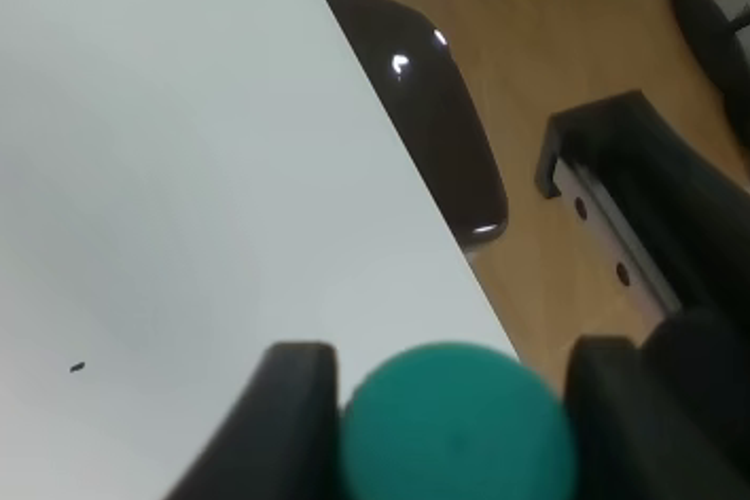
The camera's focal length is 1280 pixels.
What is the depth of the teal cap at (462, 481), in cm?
10.5
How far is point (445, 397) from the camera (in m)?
0.112
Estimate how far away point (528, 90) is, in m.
2.748
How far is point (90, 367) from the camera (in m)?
0.452
